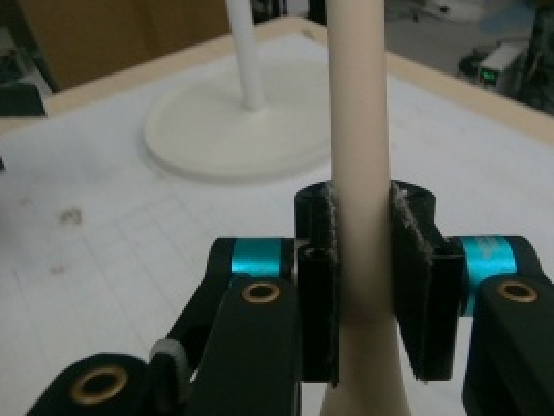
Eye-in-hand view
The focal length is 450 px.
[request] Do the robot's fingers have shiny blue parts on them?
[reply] Yes, there is a shiny blue band on each side.
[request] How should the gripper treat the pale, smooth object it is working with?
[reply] Hold it firmly but gently
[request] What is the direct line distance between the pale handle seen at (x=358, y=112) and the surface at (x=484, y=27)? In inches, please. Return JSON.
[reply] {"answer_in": 94.9}
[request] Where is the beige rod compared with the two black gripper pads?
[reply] Between the two pads
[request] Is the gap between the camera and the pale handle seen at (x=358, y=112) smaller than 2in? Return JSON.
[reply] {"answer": false}
